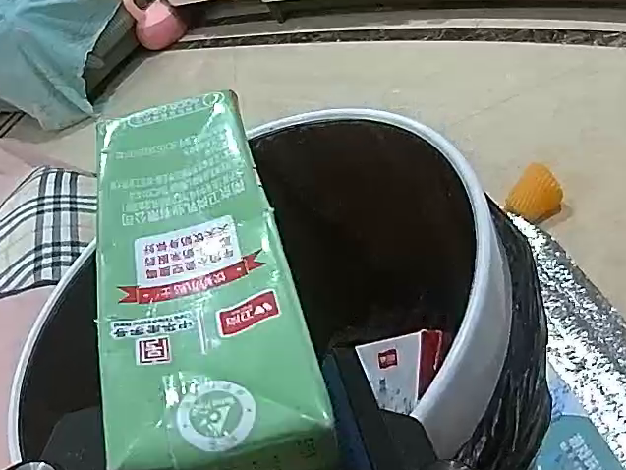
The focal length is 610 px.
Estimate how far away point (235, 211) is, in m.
0.107
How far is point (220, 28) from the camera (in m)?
1.918
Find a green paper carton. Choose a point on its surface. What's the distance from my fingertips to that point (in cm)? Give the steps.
Where the fingertips would meet: at (238, 373), depth ~ 12.9 cm
Green paper carton: at (201, 308), depth ~ 9.3 cm
Forward = object depth - fingertip depth = 9.3 - 12.9 = -3.6 cm
Right of the fingertips ~ -0.6 cm
Down from the fingertips ~ -2.1 cm
Distance = sqrt(forward**2 + right**2 + down**2) = sqrt((-3.6)**2 + (-0.6)**2 + (-2.1)**2) = 4.2 cm
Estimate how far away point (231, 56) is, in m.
1.712
